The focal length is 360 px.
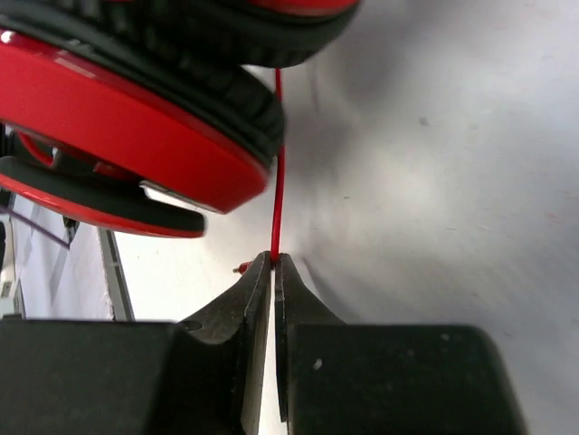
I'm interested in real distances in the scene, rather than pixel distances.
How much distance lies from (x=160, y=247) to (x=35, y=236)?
1.830ft

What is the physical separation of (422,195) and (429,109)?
30mm

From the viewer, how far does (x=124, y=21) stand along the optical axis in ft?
0.221

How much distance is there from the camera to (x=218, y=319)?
79mm

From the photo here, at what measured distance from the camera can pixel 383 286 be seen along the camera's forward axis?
131 mm

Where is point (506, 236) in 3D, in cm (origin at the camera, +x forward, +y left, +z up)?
(10.3, -6.3, -0.4)

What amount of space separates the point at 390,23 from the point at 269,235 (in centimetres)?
10.6

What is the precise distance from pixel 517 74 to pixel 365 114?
0.172ft

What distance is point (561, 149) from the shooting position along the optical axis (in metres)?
0.094

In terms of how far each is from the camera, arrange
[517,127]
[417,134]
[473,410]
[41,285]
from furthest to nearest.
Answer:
[41,285] → [417,134] → [517,127] → [473,410]

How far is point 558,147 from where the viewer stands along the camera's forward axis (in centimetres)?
9.4

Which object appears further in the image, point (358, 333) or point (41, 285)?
point (41, 285)

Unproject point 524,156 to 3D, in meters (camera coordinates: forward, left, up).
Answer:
(0.100, -0.067, 0.019)

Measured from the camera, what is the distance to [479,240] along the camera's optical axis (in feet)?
0.354

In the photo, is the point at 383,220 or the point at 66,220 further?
the point at 66,220

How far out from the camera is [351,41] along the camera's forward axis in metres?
0.146

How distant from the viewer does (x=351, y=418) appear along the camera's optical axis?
3.0 centimetres
